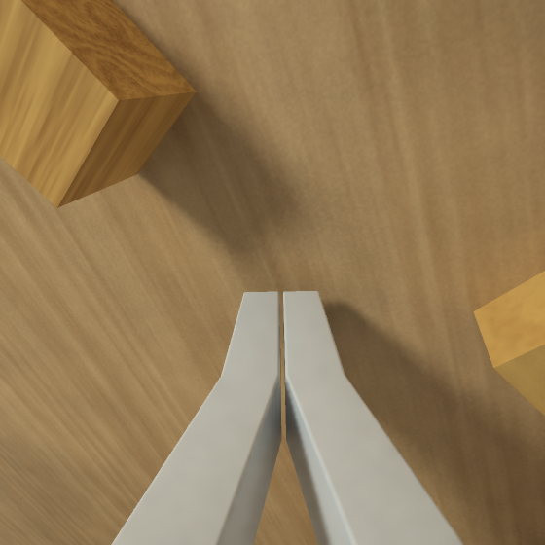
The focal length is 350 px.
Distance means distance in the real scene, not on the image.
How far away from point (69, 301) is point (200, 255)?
0.057 m

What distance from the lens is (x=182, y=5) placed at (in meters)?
0.068

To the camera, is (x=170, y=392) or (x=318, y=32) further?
(x=170, y=392)

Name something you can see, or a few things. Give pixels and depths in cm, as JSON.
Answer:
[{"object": "block", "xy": [81, 95], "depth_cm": 5.5}]

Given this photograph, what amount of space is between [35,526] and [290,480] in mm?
228

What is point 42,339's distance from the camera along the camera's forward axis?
13.5 cm

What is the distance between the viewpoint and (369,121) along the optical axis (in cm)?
6.9

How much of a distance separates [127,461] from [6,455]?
9.2 cm

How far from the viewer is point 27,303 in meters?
0.126

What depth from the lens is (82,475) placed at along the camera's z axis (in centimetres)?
18.5

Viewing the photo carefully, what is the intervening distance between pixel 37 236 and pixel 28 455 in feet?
0.491

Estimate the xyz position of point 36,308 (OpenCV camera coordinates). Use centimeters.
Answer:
(-8.4, 1.3, 12.6)

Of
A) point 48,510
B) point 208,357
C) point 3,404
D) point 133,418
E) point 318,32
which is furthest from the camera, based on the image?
point 48,510

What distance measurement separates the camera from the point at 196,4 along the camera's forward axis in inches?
2.65

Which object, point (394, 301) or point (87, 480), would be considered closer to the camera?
point (394, 301)

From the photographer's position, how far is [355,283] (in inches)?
3.42

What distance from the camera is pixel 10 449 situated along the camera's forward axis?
19.3 cm

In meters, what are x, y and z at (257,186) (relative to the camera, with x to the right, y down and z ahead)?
(-0.003, -0.020, 0.082)
